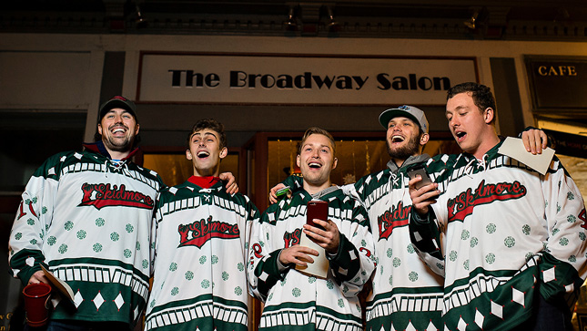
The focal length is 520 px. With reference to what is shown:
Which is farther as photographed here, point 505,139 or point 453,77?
point 453,77

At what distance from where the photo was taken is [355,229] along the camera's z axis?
9.99ft

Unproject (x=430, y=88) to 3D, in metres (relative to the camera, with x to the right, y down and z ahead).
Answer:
(1.51, -0.84, 5.73)

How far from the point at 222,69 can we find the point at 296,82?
817 mm

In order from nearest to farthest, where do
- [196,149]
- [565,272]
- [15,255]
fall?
[565,272], [15,255], [196,149]

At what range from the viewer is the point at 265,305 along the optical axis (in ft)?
9.64

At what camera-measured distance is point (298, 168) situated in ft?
11.7

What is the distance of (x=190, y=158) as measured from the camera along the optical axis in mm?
3553

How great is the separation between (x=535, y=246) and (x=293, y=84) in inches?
148

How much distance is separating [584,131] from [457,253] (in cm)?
415

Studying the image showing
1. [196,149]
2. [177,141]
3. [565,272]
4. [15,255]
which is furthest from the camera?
[177,141]

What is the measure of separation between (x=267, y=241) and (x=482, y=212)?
1.31m

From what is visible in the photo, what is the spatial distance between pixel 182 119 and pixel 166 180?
183cm

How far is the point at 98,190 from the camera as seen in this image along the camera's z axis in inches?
118

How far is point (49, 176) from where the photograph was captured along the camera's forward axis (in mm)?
3035

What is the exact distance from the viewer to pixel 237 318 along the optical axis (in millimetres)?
2977

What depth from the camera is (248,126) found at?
542 cm

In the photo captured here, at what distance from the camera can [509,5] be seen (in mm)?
5895

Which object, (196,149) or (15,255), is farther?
(196,149)

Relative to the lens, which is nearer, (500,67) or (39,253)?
(39,253)

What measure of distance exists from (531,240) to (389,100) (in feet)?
11.5

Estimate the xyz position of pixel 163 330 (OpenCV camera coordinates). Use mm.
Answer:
(-711, 900, 2844)

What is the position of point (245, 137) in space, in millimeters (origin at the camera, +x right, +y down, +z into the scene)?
(-500, -292, 5395)
